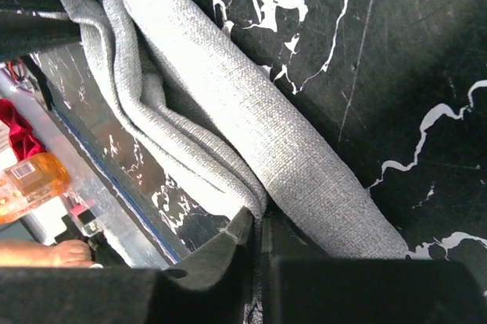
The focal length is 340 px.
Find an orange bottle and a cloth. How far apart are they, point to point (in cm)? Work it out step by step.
Orange bottle: pixel (14, 190), depth ≈ 62.5 cm
Cloth: pixel (26, 145), depth ≈ 67.1 cm
Gap across the image ≈ 8.9 cm
Depth gap = 67.1 − 62.5 = 4.6 cm
Distance = √(gap across the image² + depth gap²) = √(8.9² + 4.6²) = 10.0 cm
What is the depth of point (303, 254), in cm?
8.7
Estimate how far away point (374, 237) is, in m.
0.11
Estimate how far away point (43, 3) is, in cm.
13.9
